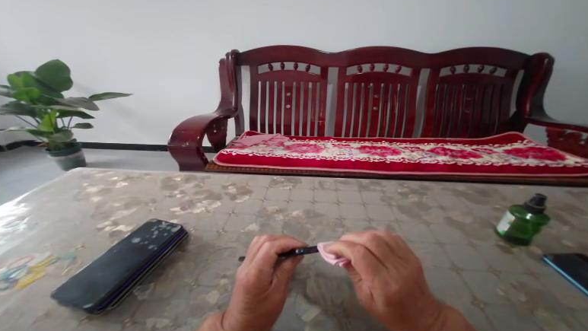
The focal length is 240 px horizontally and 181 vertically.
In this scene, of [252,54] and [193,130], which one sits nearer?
[193,130]

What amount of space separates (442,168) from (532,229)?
0.556 meters

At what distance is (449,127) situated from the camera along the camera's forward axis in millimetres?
1328

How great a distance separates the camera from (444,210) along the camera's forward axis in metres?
0.549

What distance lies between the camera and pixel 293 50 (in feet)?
3.968

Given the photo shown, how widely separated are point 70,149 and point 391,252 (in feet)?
6.940

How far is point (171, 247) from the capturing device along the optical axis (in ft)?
1.449

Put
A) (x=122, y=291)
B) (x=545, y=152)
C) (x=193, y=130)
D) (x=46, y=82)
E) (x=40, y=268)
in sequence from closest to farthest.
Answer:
1. (x=122, y=291)
2. (x=40, y=268)
3. (x=193, y=130)
4. (x=545, y=152)
5. (x=46, y=82)

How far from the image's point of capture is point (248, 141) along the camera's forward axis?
48.57 inches

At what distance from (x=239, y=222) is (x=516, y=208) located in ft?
1.687

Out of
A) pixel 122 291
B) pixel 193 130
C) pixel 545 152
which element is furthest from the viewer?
pixel 545 152

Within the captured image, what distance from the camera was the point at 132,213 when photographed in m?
0.546

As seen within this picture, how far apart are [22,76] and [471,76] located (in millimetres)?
2516

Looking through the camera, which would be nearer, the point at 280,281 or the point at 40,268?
the point at 280,281

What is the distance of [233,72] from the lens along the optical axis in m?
1.214

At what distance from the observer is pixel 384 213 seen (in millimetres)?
539

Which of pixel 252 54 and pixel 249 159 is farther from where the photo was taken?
pixel 252 54

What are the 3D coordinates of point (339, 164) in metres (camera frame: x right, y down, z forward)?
(0.179, -0.012, 0.963)

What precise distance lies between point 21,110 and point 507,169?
98.35 inches

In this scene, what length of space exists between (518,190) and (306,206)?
0.547 meters

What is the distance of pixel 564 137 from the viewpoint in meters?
1.097

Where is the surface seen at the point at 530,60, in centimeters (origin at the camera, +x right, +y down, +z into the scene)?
(123.4, -72.1, 112.2)

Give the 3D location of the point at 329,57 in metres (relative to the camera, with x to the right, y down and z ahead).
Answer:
(0.192, -0.787, 1.199)
